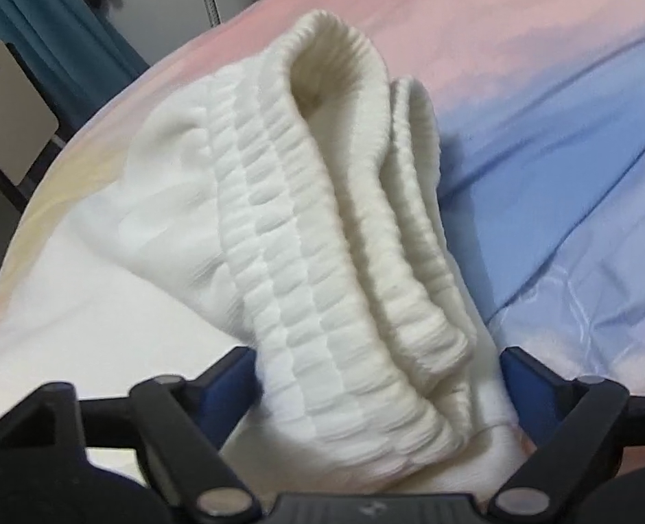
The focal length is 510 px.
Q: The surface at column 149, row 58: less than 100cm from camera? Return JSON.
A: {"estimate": false}
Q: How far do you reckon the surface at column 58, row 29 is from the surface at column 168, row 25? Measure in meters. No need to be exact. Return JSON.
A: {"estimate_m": 0.42}
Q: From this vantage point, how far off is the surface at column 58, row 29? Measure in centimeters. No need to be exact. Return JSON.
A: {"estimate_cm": 156}
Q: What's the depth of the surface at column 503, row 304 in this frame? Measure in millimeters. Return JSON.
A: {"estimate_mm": 191}
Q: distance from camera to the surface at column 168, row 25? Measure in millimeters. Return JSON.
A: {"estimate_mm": 1683}
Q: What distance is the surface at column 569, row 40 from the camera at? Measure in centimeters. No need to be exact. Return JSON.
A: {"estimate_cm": 26}
